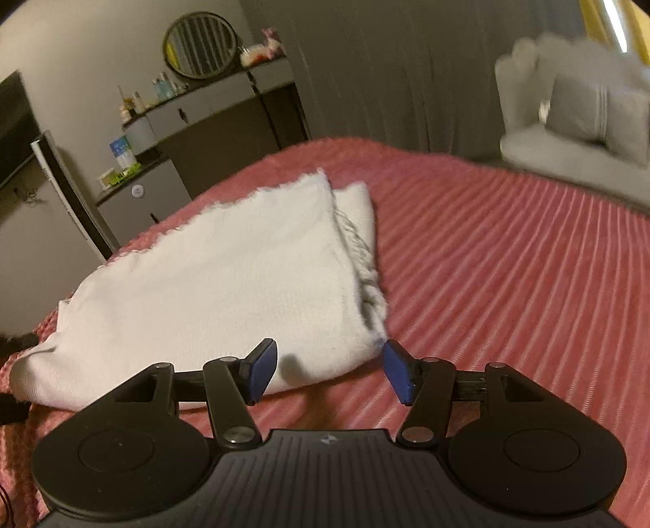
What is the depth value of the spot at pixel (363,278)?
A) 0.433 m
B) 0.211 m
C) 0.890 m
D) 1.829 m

B)

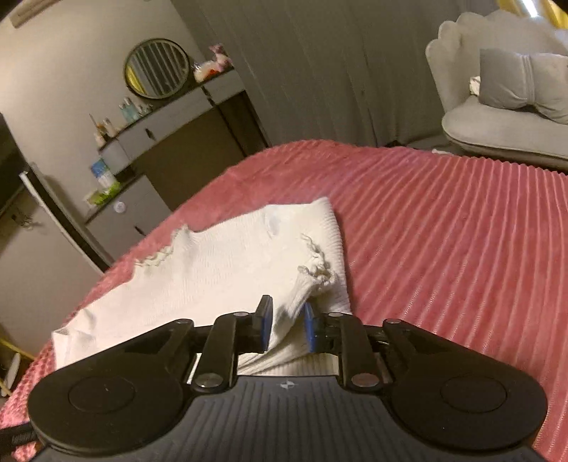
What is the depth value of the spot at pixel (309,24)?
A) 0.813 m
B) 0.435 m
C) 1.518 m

A)

